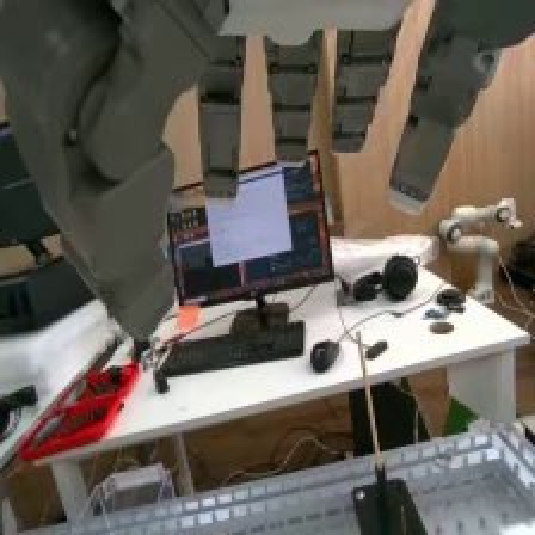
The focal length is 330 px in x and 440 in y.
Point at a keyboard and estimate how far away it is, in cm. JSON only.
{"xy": [283, 342], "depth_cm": 93.4}
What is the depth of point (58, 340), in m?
1.091
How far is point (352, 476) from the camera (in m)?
0.449
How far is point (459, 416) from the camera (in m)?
1.303
